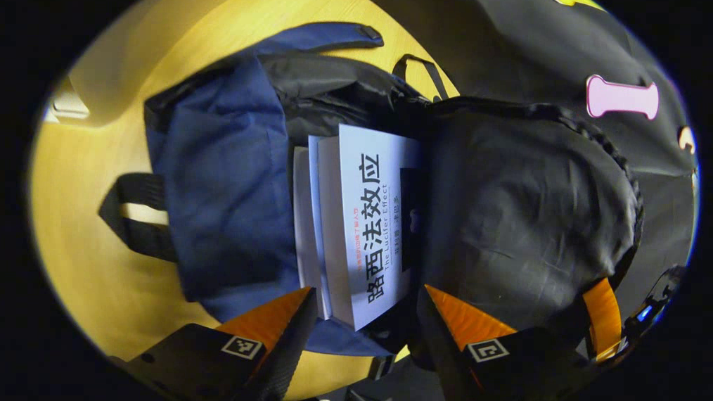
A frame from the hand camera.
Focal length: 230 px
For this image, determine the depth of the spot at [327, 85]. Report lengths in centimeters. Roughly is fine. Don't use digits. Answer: Sixteen centimetres
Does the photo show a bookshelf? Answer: No
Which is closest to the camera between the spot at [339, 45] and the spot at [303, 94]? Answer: The spot at [303, 94]
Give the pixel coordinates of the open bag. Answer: [222, 178]
